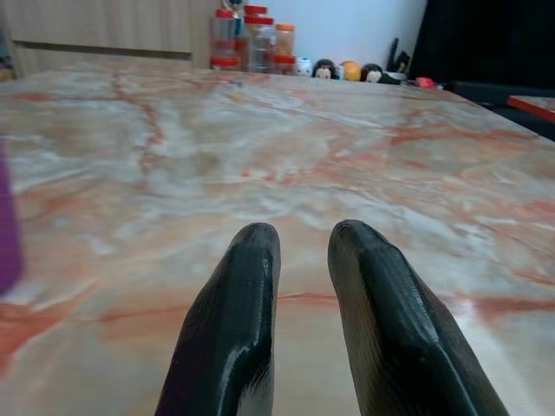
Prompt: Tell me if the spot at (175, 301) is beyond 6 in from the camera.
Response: Yes

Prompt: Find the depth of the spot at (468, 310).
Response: I'd estimate 0.203 m.

